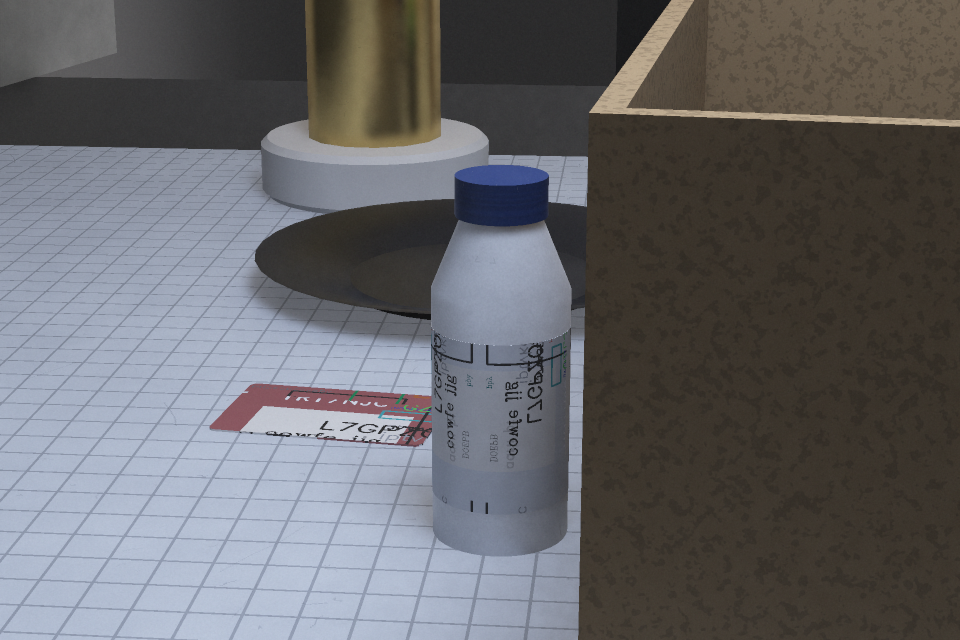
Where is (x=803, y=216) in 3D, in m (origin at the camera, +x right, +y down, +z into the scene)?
(0.073, -0.023, 0.387)

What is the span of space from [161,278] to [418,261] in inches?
5.17

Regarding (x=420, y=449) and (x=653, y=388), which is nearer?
(x=653, y=388)

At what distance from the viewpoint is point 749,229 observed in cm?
39.1

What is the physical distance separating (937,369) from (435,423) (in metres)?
0.209

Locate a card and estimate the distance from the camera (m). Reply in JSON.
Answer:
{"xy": [329, 415], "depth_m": 0.682}

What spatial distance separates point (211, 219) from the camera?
98.7cm

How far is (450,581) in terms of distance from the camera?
0.543 metres

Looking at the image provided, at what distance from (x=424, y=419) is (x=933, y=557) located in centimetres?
30.2

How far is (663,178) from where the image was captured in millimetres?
391

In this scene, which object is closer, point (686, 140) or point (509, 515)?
point (686, 140)

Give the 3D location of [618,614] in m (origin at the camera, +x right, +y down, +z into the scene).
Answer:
(0.034, 0.073, 0.426)

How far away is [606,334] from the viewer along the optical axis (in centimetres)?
40.5

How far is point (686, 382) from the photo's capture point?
15.93 inches

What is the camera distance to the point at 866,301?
390 millimetres

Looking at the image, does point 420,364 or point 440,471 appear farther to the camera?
point 420,364

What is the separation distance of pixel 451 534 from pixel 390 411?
0.421ft

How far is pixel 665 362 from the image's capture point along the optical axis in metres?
0.404
